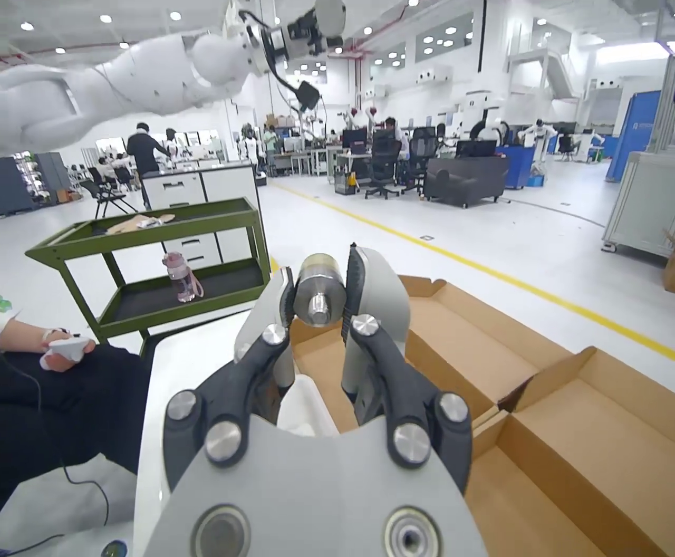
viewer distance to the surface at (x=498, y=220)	2.72 m
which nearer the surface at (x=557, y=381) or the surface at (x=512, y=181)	the surface at (x=557, y=381)
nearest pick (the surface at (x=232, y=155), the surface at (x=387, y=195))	the surface at (x=387, y=195)
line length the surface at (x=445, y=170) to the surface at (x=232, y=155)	4.57 m
